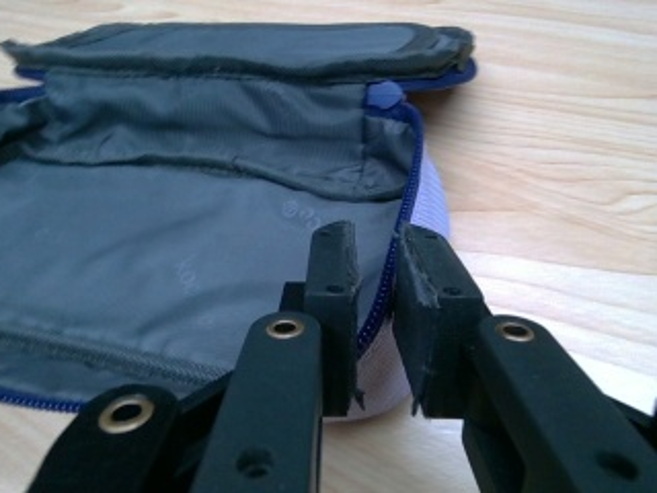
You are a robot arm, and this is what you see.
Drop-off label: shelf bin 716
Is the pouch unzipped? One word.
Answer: Yes
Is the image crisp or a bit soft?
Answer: The image is a bit soft and grainy.
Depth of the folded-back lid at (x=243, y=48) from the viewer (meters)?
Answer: 0.202
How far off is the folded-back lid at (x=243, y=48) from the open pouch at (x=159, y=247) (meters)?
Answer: 0.099
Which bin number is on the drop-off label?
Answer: The label says bin 716.
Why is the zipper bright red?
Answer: The zipper isn't red; it's blue.
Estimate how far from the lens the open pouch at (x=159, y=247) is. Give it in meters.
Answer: 0.171
